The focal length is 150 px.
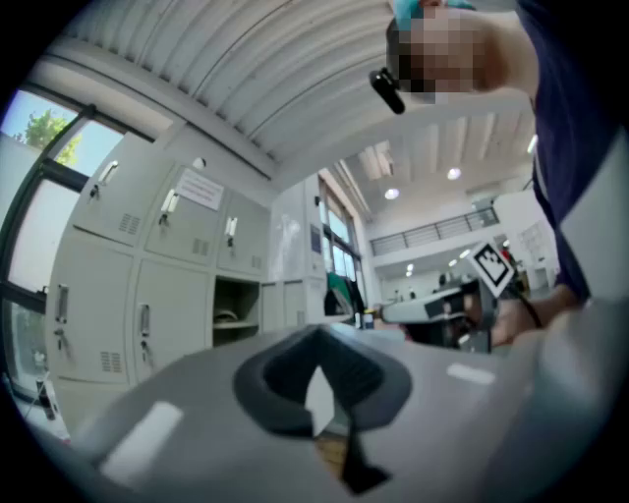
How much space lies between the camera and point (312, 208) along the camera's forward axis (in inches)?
96.75

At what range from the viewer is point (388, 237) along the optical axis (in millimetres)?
5622

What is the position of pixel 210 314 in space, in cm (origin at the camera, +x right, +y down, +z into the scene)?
(-41.9, 25.5, 49.2)

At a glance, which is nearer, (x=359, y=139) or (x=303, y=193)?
(x=359, y=139)

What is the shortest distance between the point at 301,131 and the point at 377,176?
430.5 cm

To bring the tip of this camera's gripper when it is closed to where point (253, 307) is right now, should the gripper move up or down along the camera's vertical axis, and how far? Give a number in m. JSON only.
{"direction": "down", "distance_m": 0.279}

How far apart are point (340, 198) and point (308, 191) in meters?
2.834

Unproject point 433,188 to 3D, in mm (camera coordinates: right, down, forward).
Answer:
(4796, -2571, 4805)

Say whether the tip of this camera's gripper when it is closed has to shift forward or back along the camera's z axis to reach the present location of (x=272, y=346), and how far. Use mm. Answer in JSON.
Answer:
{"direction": "back", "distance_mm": 42}

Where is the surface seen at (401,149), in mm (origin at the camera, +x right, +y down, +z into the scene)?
(2745, -3260, 3806)

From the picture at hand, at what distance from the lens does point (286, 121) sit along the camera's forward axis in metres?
1.227

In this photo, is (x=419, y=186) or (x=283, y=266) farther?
(x=419, y=186)

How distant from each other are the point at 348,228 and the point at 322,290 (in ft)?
11.588

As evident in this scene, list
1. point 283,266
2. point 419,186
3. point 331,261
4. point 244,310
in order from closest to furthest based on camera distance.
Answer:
1. point 244,310
2. point 283,266
3. point 331,261
4. point 419,186

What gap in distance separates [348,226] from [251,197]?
4.266 meters

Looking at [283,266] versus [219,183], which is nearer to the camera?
[219,183]

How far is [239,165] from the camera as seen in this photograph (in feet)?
4.410

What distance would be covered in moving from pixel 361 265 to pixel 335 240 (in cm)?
200.9

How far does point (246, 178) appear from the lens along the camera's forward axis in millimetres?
1403

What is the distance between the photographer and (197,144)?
3.091 feet

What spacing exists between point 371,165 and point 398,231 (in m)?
2.728

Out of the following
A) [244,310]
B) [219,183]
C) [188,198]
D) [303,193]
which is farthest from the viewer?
[303,193]

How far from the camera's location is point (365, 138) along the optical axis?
3.944ft

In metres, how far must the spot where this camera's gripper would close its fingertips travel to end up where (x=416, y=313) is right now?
0.119

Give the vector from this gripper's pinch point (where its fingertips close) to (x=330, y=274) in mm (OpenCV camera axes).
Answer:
(240, 336, 2318)

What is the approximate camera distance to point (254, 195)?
1461 millimetres

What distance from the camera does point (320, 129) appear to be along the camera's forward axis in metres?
1.336
